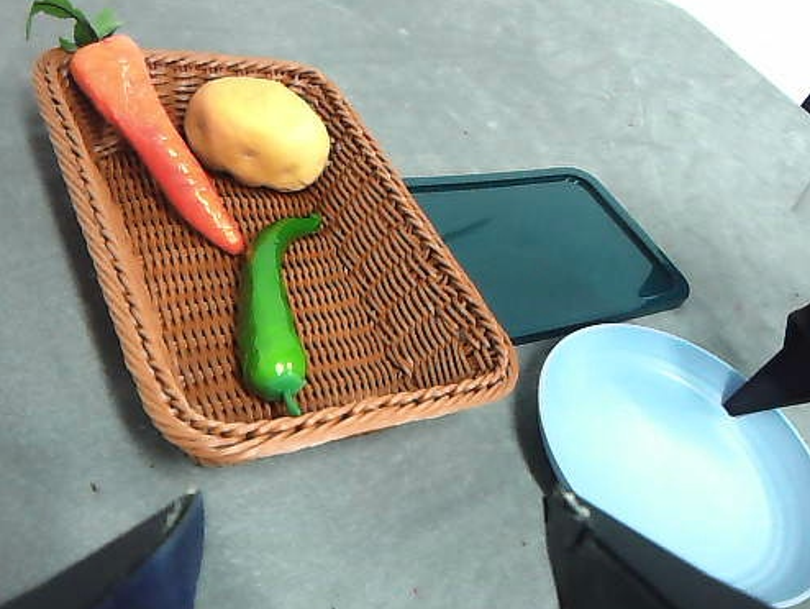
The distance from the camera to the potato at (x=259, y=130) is 44.3 centimeters.
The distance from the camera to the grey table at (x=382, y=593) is 35.0 centimeters.
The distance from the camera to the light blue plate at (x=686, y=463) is 47.1 centimeters.
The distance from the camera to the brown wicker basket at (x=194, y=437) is 29.7 centimeters.
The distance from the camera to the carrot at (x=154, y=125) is 41.7 centimeters.
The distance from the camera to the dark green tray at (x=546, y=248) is 57.0 centimeters.
